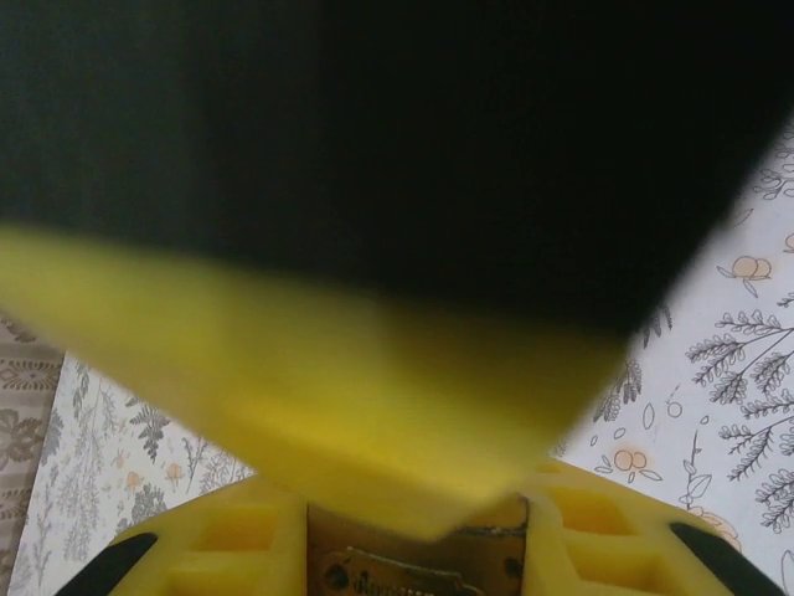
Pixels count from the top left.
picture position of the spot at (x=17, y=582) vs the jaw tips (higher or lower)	lower
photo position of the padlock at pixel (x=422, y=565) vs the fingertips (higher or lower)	lower
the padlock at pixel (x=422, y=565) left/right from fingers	right 1 millimetre
